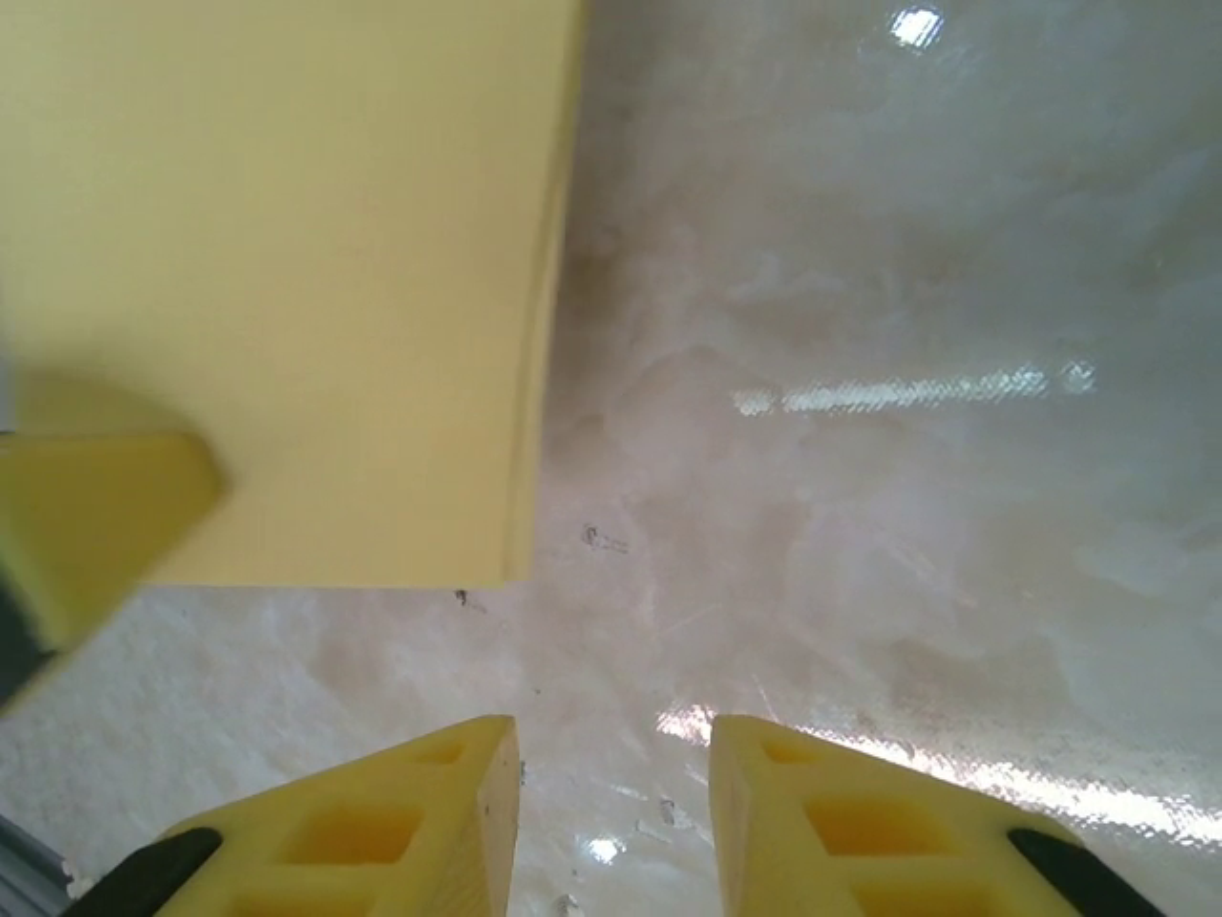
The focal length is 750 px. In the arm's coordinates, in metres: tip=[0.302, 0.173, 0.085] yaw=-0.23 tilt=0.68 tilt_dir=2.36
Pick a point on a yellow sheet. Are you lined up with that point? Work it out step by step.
Yellow sheet: pixel (281, 211)
Going straight down, the gripper lands at: (823, 602)
Offset right in the picture ~ -0.069 m
Offset up in the picture ~ 0.074 m
Picture right, in the arm's axes = (cos(yaw), sin(yaw)) = (cos(-0.23), sin(-0.23)) = (0.974, -0.228)
Picture up, in the arm's axes = (-sin(yaw), cos(yaw)) = (0.228, 0.974)
Move = offset right * picture right + offset up * picture up = -0.069 * (0.974, -0.228) + 0.074 * (0.228, 0.974) = (-0.050, 0.088) m
Target = tip + move = (0.302, 0.173) + (-0.050, 0.088) = (0.252, 0.261) m
Length of the move = sqrt((-0.050)**2 + 0.088**2) = 0.101 m
Lined up (within 0.02 m)? 0.101 >= 0.02, so no
